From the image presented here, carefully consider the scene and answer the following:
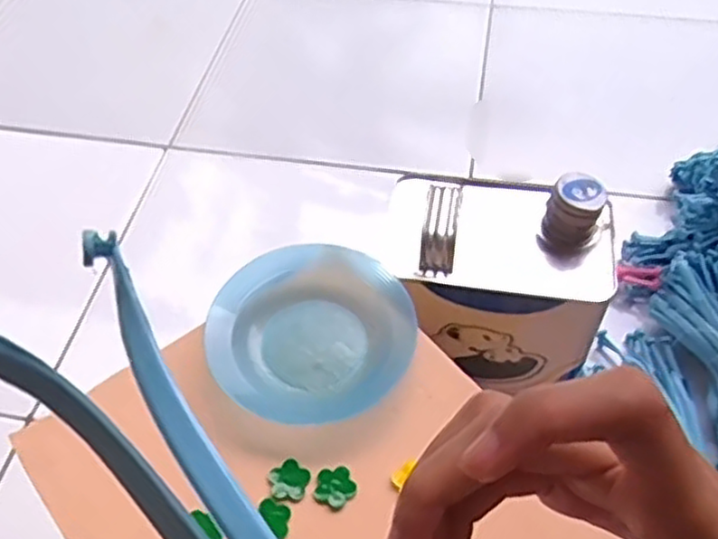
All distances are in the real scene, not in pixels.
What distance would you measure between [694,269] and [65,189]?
834 mm

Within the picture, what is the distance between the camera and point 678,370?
2.262 feet

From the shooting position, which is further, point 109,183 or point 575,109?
point 575,109

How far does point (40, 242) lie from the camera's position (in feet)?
3.452

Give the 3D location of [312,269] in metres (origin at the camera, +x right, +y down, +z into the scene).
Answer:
(-0.031, 0.000, 0.481)

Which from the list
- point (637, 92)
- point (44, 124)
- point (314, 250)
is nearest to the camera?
point (314, 250)

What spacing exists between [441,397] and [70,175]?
78.5cm

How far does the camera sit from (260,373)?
0.444 m

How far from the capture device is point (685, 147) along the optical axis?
1271 millimetres

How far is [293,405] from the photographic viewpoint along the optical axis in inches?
17.21

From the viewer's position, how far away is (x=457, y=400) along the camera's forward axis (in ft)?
1.444

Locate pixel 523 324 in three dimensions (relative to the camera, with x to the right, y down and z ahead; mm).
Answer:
(120, 40, 524)

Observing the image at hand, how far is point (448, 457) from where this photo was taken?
0.192 meters

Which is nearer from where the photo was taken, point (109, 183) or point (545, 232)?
point (545, 232)

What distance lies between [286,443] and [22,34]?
2.944 ft

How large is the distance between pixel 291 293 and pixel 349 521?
0.491ft

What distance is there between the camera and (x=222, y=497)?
0.684 ft

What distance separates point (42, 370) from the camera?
15.8cm

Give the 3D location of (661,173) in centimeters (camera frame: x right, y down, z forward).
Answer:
(56.3, -17.9, 133.9)

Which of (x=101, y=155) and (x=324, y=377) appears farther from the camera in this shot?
(x=101, y=155)

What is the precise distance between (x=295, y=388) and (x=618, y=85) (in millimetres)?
975

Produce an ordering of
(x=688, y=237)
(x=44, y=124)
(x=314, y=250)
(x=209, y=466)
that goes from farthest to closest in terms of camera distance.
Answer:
(x=44, y=124) > (x=688, y=237) > (x=314, y=250) > (x=209, y=466)

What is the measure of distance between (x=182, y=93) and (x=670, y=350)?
772 millimetres
